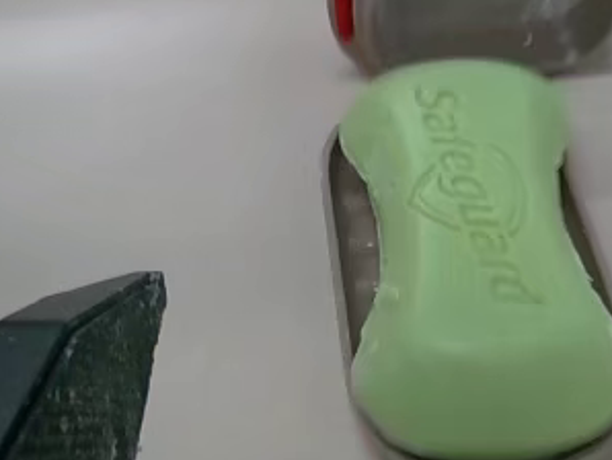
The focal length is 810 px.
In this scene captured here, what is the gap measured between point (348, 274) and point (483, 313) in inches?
1.77

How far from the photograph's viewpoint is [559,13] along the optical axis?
216 millimetres

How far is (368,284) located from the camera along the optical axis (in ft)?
0.587

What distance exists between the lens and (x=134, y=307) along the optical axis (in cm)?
9.4

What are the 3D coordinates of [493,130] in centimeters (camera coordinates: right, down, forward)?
(4.1, -2.2, 17.4)

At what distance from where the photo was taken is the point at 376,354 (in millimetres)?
148

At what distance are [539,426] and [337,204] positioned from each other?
7.8cm

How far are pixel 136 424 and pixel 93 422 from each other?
15mm

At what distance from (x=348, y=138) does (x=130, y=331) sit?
0.348ft

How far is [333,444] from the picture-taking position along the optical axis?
0.164 metres

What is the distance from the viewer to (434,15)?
21.2 centimetres

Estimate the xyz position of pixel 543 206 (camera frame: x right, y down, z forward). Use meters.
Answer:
(0.048, -0.005, 0.161)

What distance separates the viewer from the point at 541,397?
5.43 inches

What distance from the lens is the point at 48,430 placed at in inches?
2.72

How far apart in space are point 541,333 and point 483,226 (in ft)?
0.085

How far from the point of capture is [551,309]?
144 mm

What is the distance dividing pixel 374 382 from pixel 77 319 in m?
0.079

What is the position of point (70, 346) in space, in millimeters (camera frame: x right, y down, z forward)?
(-21, 10, 74)
